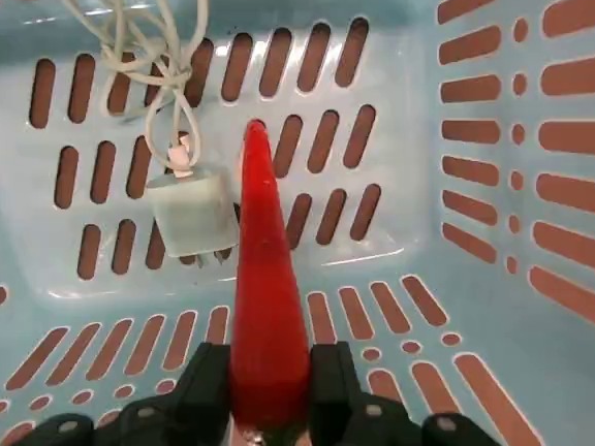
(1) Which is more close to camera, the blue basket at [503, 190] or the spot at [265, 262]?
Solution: spot at [265, 262]
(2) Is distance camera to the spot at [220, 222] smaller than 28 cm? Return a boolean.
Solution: true
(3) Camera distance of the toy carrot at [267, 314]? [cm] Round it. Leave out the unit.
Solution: 13
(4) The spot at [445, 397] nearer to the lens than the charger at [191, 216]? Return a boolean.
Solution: true
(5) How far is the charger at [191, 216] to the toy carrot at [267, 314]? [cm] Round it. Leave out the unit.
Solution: 11
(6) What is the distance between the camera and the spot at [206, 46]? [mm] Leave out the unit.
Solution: 224
